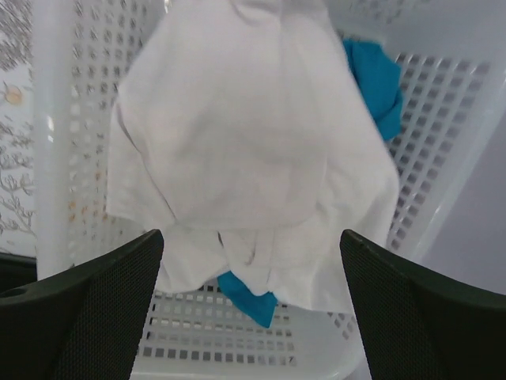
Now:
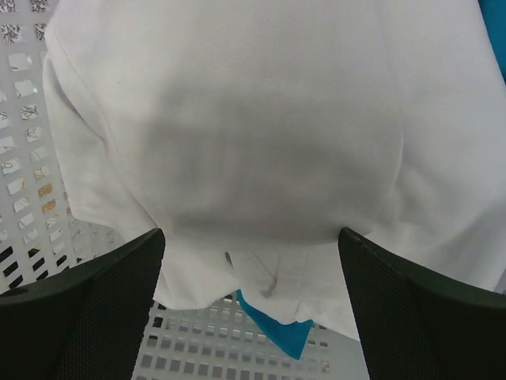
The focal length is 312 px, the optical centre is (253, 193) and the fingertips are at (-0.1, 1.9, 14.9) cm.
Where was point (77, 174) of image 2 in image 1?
[119, 178]
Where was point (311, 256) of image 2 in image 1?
[277, 233]
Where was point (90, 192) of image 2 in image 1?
[125, 192]
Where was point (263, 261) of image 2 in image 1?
[245, 239]
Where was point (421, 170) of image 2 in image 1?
[338, 172]
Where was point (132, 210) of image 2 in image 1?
[156, 205]
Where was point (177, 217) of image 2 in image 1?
[193, 208]
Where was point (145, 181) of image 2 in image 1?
[174, 184]
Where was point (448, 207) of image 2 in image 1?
[356, 196]
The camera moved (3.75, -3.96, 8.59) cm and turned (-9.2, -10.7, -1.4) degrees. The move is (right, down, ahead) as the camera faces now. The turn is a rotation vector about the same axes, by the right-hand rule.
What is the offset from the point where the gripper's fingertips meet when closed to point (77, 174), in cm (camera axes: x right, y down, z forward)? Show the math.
Same point in image 1: (119, 178)
Lens distortion: small
Corrected for the turn = (119, 178) rotated by (9.2, 10.7, 1.4) degrees = (183, 127)
Disparity in x = 183 - 77 = 106 px
Pixels from centre = 183 - 253 = -70 px
Depth = (focal length * move right - pixels from centre * move ahead) / disparity = (312 * 3.75 - (-70) * 8.59) / 106 = (1170 - (-601.3)) / 106 = 1771.3 / 106 = 16.7 cm
Right of the camera = (x - centre x) * depth / focal length = (77 - 253) * 16.7 / 312 = -9.4 cm
Down from the camera = (y - centre y) * depth / focal length = (174 - 193) * 16.7 / 312 = -1.0 cm
Offset = (right, down, depth) - fingertips = (-9.4, -1.0, 16.7) - (-0.1, 1.9, 14.9) = (-9.3, -2.9, 1.8) cm
Between the fingers? no
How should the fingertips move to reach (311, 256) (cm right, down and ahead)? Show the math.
Same point in image 1: (277, 233)
Lens distortion: small
Corrected for the turn = (277, 233) rotated by (9.2, 10.7, 1.4) degrees = (336, 184)
Disparity in y = 184 - 256 = -72 px
Pixels from centre = 184 - 193 = -9 px
Depth = (focal length * move down - pixels from centre * move ahead) / disparity = (312 * (-3.96) - (-9) * 8.59) / (-72) = (-1235.52 - (-77.31)) / (-72) = -1158.21 / (-72) = 16.1 cm
Right of the camera = (x - centre x) * depth / focal length = (311 - 253) * 16.1 / 312 = 3.0 cm
Down from the camera = (y - centre y) * depth / focal length = (256 - 193) * 16.1 / 312 = 3.3 cm
Offset = (right, down, depth) - fingertips = (3.0, 3.3, 16.1) - (-0.1, 1.9, 14.9) = (3.1, 1.4, 1.2) cm
Between the fingers? maybe
